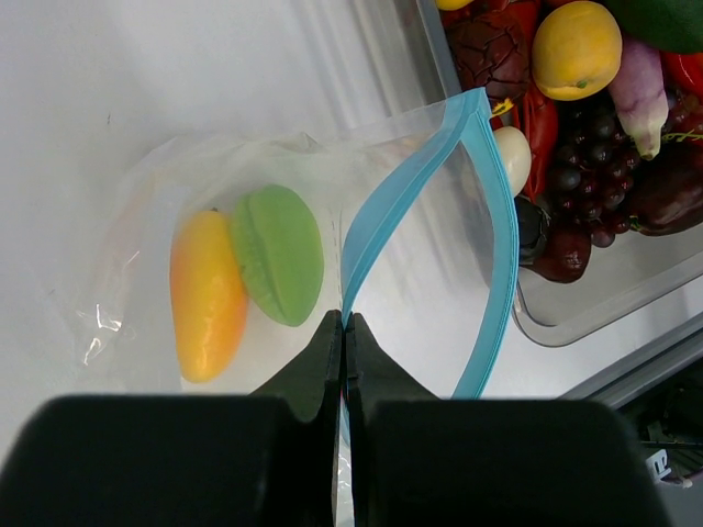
Seen from the camera, is the motion right or left when the hand shifts sideways from where the yellow fruit located at <577, 48> is to where the smooth orange-yellow fruit located at <209, 295> is?
left
In standard image pixel coordinates, would the check x(the smooth orange-yellow fruit located at <209, 295>) < x(the yellow fruit located at <577, 48>) pass?
yes
If the items were listed from top to bottom as they appear in the image, would the green fruit located at <275, 231> come after the yellow fruit located at <577, 48>?
yes
